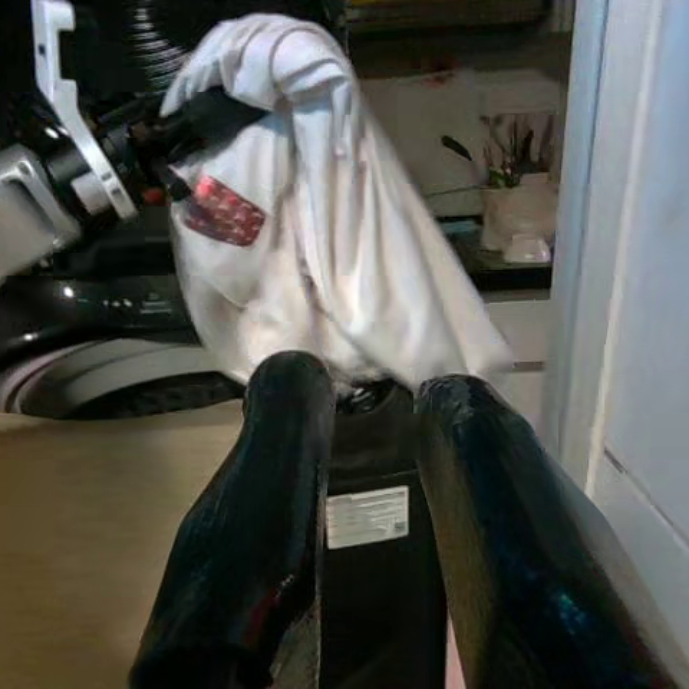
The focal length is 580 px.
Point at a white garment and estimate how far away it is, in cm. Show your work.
Location: (299, 244)
Opposite edges: (184, 298), (407, 173)
Size in pixels = √((407 − 184)² + (298 − 173)²) = 256 px
True size ≈ 16.9 cm
Distance = focal length × true size ÷ size in pixels = 580 × 16.9 ÷ 256 = 38.3 cm
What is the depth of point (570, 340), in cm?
34.0
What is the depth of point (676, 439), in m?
0.264
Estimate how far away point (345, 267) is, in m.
0.368
